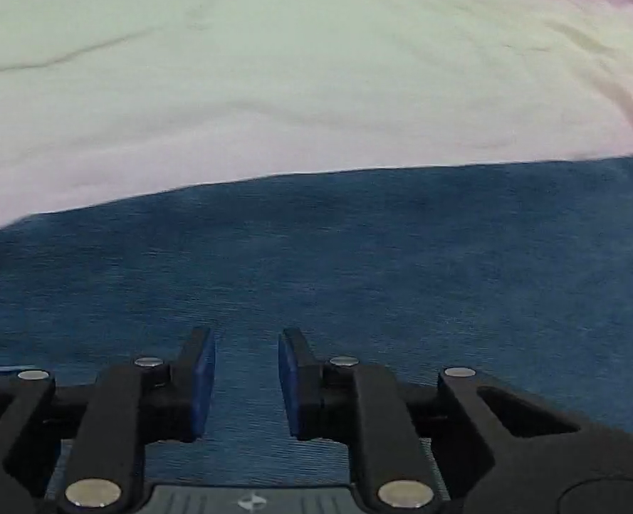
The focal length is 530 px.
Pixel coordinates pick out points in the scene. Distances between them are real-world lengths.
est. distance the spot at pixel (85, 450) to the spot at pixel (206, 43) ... 12.7 inches.
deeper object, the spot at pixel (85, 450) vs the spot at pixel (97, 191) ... The spot at pixel (97, 191).
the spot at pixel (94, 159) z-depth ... 10.2 inches.
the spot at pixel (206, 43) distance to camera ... 13.3 inches.
